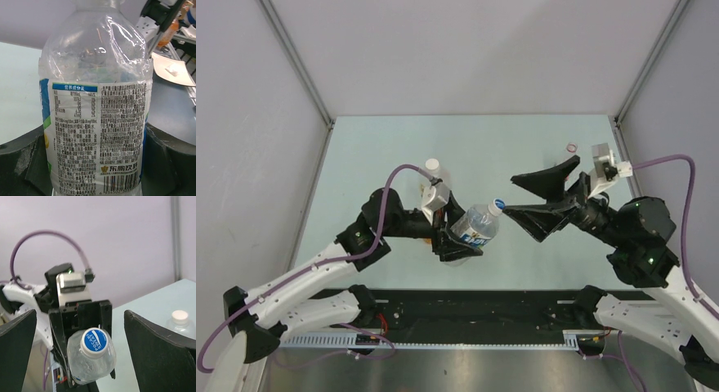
In the left-right direction, the blue cap at x=94, y=343 is displaced from the claw by 15 mm to the right.
To center on the white-capped bottle at x=180, y=318, the arm must translate right.
Counting only the direction the gripper points, the white-capped bottle at x=180, y=318 is ahead of the jaw tips by 130 mm.
The z-distance from the camera to the blue cap at x=94, y=343 is 162 mm.
